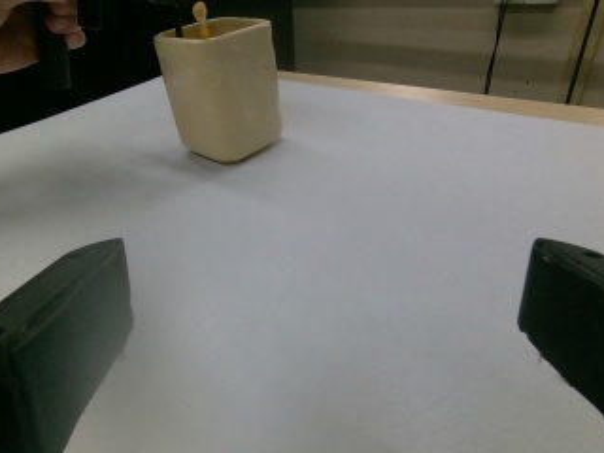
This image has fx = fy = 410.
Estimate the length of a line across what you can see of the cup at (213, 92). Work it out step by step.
Physical size ≈ 9.7 cm
Edge pixels: (171, 103), (275, 78)
Apparent size = √((275 − 171)² + (103 − 78)²) = 107 px
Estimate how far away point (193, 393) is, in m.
0.191
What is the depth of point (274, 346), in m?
0.207
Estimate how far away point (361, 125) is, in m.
0.418
